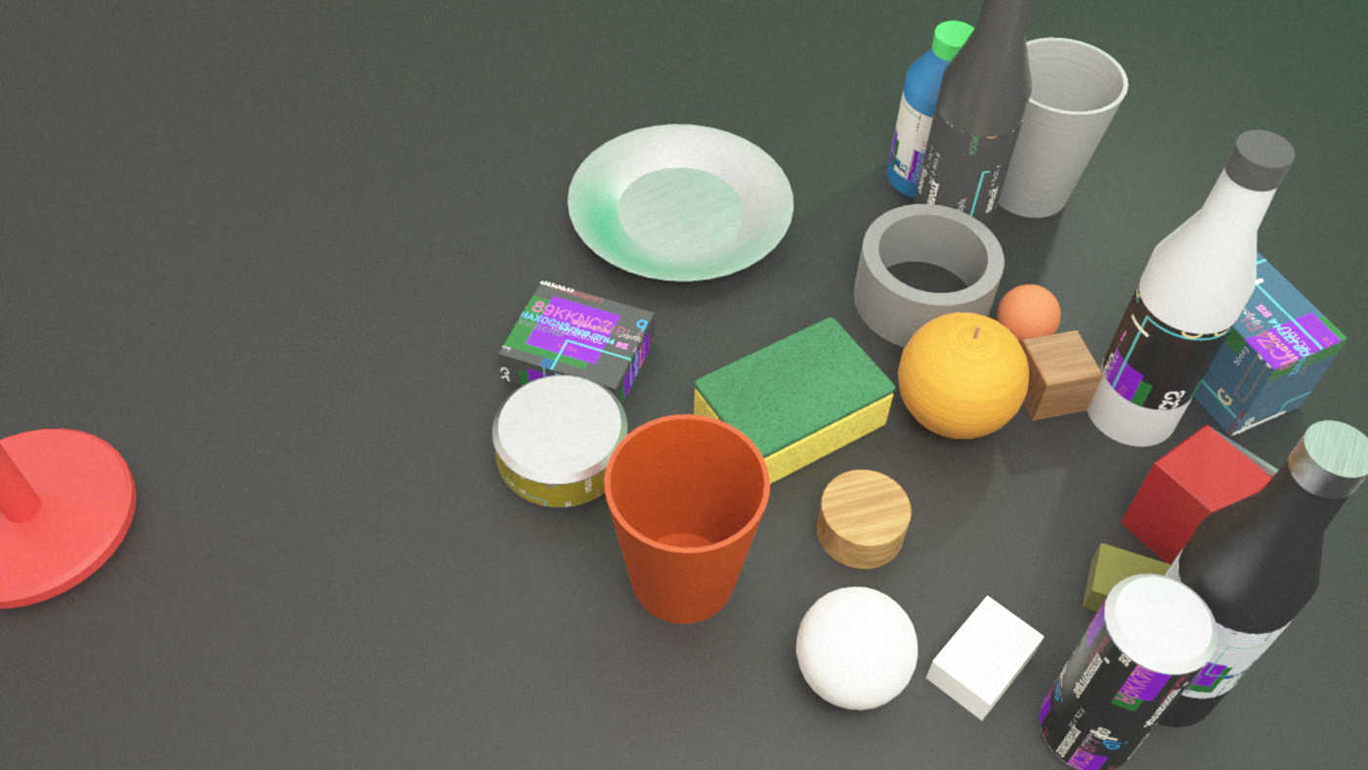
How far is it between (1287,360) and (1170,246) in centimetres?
12.6

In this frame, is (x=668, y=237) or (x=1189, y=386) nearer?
(x=1189, y=386)

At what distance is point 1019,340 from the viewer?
845mm

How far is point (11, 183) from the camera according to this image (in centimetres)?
94.4

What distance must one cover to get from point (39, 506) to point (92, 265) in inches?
8.69

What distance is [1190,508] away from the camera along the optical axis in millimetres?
716

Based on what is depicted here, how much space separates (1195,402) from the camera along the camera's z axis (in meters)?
0.837

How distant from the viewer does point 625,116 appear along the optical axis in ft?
3.307

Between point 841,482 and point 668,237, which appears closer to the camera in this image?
point 841,482

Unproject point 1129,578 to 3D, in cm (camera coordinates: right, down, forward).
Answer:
(21.8, 9.5, 60.1)

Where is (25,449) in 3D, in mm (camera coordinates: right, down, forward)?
(-416, 41, 775)

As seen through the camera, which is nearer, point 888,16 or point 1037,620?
point 1037,620

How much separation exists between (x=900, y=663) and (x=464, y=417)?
0.332 m

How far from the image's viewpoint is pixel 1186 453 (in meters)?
0.726

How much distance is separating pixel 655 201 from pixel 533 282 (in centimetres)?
12.0

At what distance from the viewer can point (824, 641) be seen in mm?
657

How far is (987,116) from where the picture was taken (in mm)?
814
